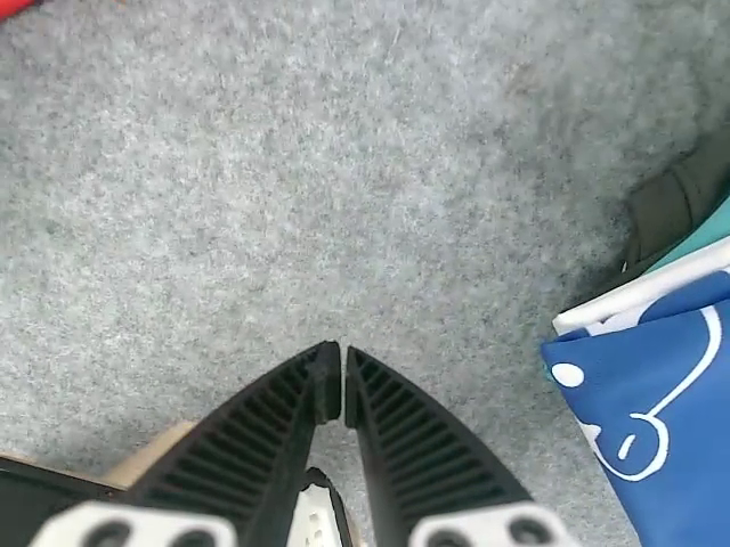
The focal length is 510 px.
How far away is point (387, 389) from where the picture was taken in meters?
0.115

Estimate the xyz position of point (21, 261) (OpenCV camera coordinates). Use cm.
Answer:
(-15.2, -0.5, 22.1)

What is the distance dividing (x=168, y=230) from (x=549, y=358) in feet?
0.527

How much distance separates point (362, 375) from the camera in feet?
0.398

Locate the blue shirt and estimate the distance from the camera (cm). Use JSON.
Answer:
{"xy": [650, 423], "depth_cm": 18.4}

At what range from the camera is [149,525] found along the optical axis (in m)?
0.071

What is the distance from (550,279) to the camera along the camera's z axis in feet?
0.741

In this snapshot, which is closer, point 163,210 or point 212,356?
point 163,210

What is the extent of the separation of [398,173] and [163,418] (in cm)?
16.5

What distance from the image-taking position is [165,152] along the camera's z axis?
20.4 centimetres

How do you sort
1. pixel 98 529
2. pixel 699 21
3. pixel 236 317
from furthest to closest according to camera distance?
pixel 236 317 → pixel 699 21 → pixel 98 529

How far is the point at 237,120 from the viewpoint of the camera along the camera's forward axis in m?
0.199

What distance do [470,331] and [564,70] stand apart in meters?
0.114

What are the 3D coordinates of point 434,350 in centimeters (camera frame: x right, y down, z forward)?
(2.7, 3.5, 23.8)

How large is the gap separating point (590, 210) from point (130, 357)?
0.215m

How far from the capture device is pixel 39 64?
0.191 metres

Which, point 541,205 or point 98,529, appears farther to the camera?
point 541,205

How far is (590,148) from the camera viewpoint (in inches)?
8.04
